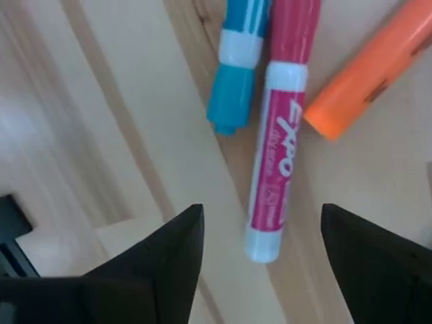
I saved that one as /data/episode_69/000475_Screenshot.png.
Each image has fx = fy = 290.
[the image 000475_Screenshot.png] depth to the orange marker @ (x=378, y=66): 4 inches
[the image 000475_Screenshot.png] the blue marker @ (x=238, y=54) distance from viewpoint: 4 inches
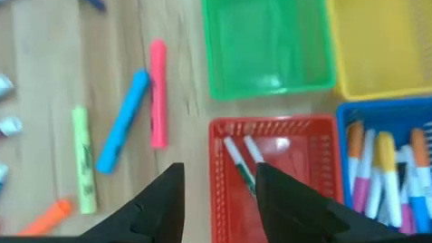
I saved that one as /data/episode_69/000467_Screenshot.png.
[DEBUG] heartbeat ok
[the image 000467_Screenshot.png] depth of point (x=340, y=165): 10 inches
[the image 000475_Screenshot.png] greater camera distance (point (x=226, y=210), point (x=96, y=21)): point (x=226, y=210)
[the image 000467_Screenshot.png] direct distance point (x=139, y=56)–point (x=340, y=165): 9 inches
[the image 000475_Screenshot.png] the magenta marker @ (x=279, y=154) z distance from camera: 5 inches
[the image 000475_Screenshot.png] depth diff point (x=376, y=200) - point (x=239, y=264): -1 inch
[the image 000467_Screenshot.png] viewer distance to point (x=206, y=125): 13 inches
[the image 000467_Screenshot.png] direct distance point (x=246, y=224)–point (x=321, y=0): 9 inches
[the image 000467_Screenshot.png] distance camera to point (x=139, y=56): 13 inches
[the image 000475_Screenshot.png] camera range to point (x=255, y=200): 5 inches
